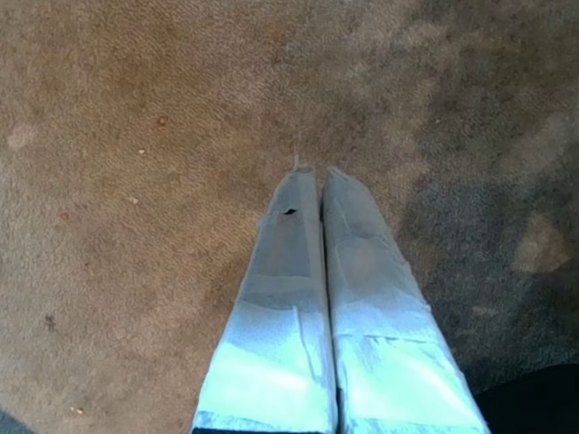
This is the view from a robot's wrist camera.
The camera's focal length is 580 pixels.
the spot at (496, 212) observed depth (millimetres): 488
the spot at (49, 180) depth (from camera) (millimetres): 475
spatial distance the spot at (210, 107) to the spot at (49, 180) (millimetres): 151
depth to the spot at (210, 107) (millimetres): 462
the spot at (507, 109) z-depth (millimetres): 466
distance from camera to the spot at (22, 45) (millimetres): 447
